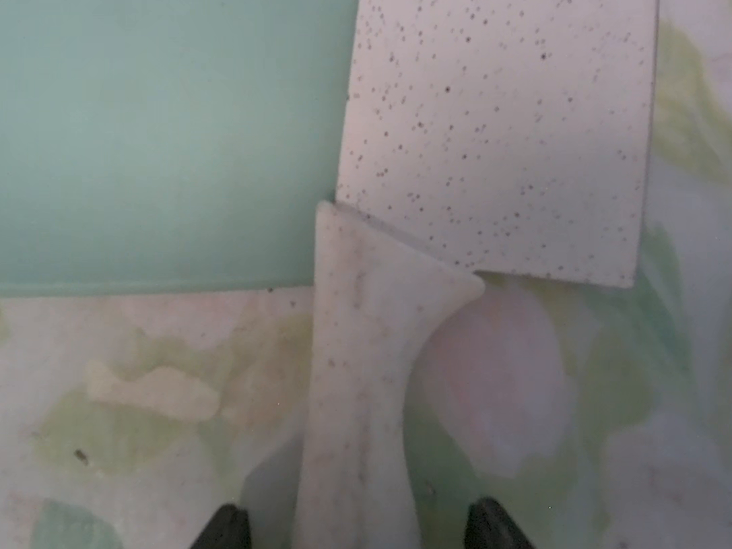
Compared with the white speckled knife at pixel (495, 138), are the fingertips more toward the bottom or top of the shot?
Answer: bottom
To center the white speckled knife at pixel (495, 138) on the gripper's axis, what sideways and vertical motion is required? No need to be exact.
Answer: 4 cm to the right, 6 cm up
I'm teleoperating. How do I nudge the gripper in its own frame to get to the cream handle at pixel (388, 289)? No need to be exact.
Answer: 1 cm to the right, 4 cm up, 2 cm forward
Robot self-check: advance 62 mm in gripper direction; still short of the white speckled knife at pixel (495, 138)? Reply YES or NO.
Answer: NO
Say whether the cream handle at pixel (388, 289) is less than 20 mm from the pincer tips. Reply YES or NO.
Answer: NO
